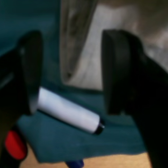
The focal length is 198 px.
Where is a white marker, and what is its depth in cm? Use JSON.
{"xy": [69, 112], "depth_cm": 15.8}
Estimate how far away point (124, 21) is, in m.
0.152
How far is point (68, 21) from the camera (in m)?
0.151
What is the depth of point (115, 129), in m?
0.174
